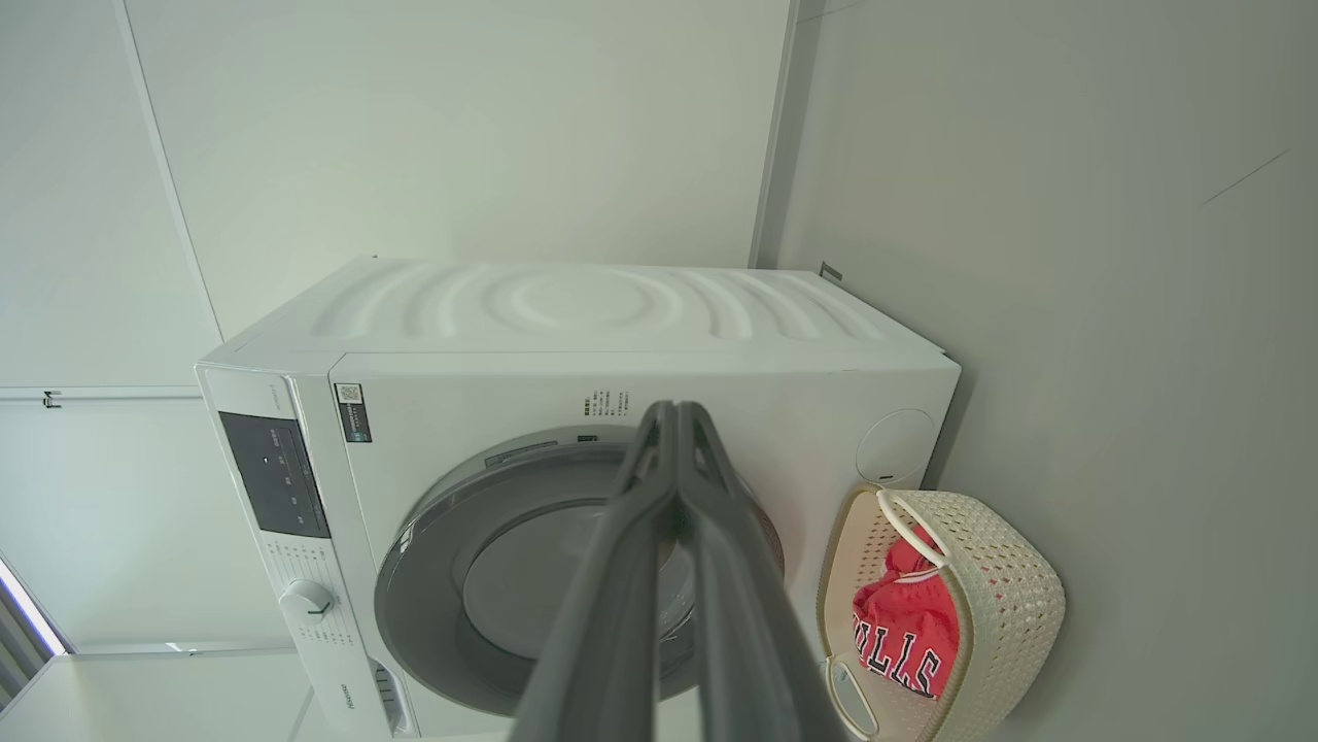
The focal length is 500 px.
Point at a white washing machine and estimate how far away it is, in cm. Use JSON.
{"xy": [427, 400], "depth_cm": 50.9}
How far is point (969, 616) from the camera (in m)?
0.421
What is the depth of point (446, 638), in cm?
61.5
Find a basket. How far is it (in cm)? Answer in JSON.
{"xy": [1000, 578], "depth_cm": 43.7}
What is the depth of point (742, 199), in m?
1.043
